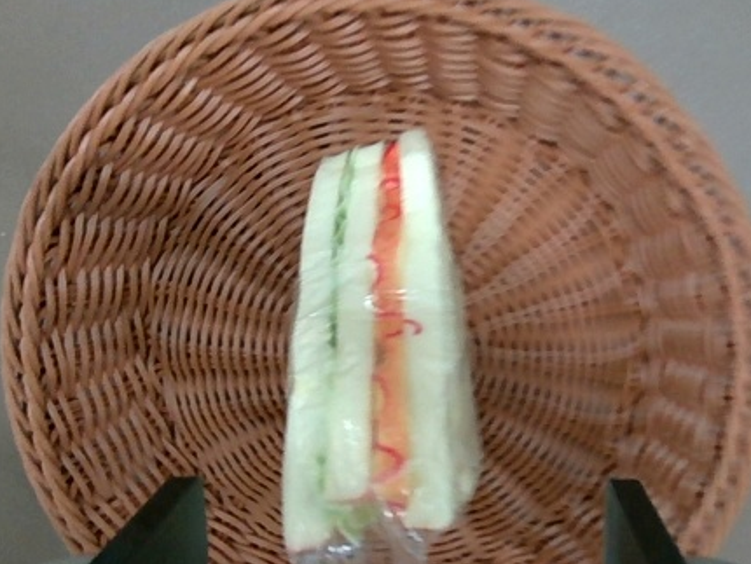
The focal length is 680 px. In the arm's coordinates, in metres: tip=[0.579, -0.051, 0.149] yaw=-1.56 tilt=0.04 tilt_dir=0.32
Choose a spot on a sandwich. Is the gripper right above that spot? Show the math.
Sandwich: pixel (383, 351)
Spot straight below the gripper: (419, 442)
Gap right in the image ≈ -0.012 m
Gap up in the image ≈ 0.023 m
Image right, in the arm's axes = (cos(yaw), sin(yaw)) = (cos(-1.56), sin(-1.56)) = (0.011, -1.000)
Image up, in the arm's axes = (-sin(yaw), cos(yaw)) = (1.000, 0.011)
Move = gap right × image right + gap up × image up = -0.012 × (0.011, -1.000) + 0.023 × (1.000, 0.011) = (0.023, 0.012) m
Target = tip + move = (0.579, -0.051) + (0.023, 0.012) = (0.602, -0.039) m
Distance to move = √(0.023² + 0.012²) = 0.026 m
Lined up (within 0.02 m)? 0.026 ≥ 0.02, so no
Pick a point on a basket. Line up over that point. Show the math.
Basket: pixel (91, 194)
Spot straight below the gripper: (419, 442)
Gap right in the image ≈ -0.128 m
Gap up in the image ≈ 0.071 m
Image right, in the arm's axes = (cos(yaw), sin(yaw)) = (cos(-1.56), sin(-1.56)) = (0.011, -1.000)
Image up, in the arm's axes = (-sin(yaw), cos(yaw)) = (1.000, 0.011)
Move = gap right × image right + gap up × image up = -0.128 × (0.011, -1.000) + 0.071 × (1.000, 0.011) = (0.070, 0.129) m
Target = tip + move = (0.579, -0.051) + (0.070, 0.129) = (0.649, 0.078) m
Distance to move = √(0.070² + 0.129²) = 0.147 m
Lined up to begin with (within 0.02 m)? 0.147 ≥ 0.02, so no
